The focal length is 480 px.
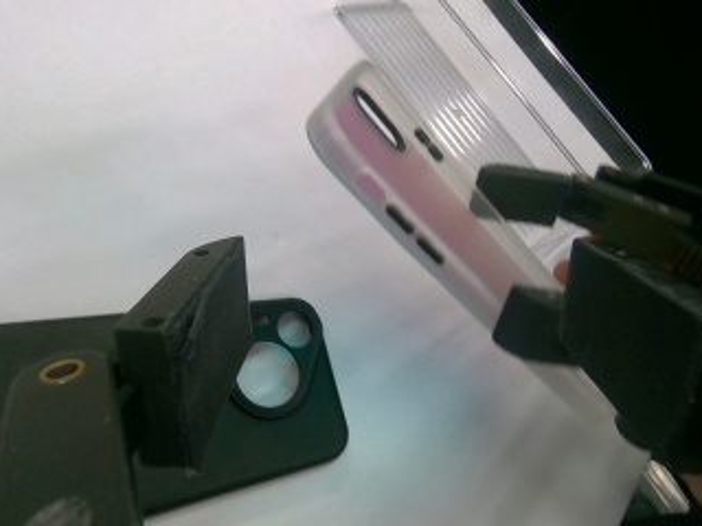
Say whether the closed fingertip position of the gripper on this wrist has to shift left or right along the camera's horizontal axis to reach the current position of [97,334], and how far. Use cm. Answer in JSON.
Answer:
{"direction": "left", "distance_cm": 10.9}

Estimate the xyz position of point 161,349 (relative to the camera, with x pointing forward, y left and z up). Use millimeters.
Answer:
(64, 25, -12)

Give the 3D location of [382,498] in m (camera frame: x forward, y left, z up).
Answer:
(0.220, -0.015, -0.109)

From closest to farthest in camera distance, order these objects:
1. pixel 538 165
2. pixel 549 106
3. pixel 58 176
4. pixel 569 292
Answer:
pixel 569 292, pixel 58 176, pixel 538 165, pixel 549 106

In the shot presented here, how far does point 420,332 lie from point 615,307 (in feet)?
0.619

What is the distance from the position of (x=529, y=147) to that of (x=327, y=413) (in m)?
0.318

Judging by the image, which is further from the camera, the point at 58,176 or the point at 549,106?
the point at 549,106

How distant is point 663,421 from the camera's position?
7.6 cm

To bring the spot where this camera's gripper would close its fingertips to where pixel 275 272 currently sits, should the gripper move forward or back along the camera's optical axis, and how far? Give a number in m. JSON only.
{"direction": "forward", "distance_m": 0.135}

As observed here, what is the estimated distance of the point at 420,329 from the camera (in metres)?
0.275

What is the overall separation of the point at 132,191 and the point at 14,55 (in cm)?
8.9

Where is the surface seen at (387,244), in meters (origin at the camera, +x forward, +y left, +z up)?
(0.292, -0.022, 0.011)

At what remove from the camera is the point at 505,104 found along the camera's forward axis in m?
0.436

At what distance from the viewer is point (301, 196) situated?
10.95 inches

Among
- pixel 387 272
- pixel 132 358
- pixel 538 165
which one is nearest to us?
pixel 132 358

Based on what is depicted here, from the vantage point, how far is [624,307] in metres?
0.086

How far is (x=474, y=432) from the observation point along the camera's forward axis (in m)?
0.261

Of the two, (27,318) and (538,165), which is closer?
(27,318)

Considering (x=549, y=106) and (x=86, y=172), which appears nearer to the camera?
(x=86, y=172)

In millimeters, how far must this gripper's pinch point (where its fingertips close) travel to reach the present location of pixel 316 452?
125

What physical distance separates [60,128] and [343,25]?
0.232 m

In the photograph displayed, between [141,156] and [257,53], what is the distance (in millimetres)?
121

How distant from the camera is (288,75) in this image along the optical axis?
0.319 meters

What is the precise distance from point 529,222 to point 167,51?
225 millimetres

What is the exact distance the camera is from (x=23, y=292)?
0.618ft

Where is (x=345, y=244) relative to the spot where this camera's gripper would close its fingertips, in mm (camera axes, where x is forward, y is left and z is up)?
(166, 15, 13)

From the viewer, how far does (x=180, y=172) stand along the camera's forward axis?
24.7 cm
